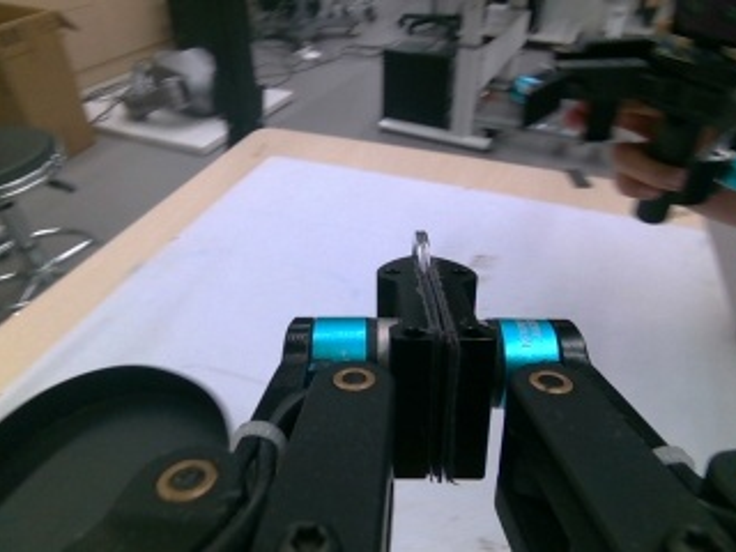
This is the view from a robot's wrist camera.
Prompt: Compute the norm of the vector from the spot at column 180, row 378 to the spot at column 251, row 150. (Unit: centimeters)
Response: 44.0

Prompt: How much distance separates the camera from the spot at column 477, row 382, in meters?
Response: 0.081

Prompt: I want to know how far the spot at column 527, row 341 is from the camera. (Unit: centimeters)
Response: 8.4

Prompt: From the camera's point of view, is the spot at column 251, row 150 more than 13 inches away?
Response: yes

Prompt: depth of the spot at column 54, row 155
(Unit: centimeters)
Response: 108.4

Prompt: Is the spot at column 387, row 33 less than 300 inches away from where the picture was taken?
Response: yes

